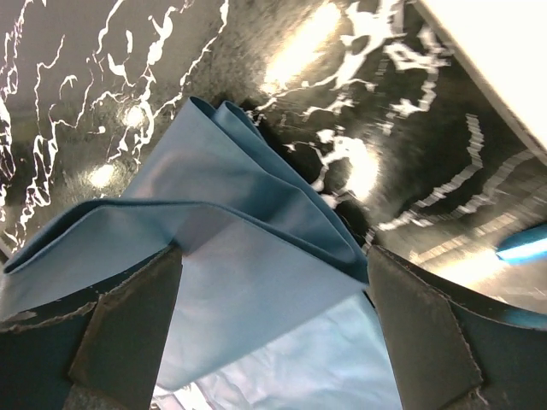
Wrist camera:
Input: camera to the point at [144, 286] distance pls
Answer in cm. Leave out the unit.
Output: 10.9
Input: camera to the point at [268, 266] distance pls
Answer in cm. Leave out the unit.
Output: 16.4
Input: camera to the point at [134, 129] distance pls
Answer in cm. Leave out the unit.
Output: 21.9
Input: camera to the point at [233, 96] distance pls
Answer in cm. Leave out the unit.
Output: 17.7
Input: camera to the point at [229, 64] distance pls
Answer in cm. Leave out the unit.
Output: 17.1
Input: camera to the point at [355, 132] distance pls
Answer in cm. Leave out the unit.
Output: 15.5
